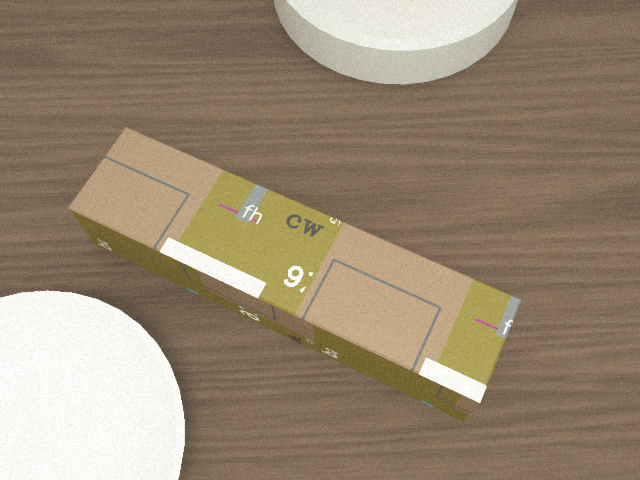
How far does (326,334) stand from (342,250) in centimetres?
3.6

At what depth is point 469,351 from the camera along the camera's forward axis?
11.11 inches

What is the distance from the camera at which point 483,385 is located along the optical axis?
0.276 meters

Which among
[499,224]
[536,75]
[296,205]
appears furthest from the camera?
[536,75]

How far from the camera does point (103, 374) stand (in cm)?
31.4

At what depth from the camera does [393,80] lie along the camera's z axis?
37.7cm

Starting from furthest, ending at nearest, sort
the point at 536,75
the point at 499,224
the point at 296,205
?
the point at 536,75
the point at 499,224
the point at 296,205

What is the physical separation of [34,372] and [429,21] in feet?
0.819

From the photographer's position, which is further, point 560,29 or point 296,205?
point 560,29

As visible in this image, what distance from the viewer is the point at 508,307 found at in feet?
0.950

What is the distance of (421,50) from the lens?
0.356m

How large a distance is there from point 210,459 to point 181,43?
0.738ft

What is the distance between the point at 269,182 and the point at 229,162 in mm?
24

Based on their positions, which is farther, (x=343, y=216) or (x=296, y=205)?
(x=343, y=216)

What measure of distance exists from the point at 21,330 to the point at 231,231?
10.2cm

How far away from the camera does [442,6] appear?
362 mm

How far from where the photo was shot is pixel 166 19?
0.406m

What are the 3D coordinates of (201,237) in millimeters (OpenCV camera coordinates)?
(-50, -1, 304)

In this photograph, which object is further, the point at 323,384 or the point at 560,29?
the point at 560,29

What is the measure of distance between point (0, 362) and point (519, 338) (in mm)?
231

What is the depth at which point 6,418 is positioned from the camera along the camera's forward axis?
0.309 metres

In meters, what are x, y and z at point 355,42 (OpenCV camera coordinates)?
(0.018, -0.098, 0.357)

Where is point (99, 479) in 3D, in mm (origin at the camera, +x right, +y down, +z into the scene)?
(-92, 99, 298)
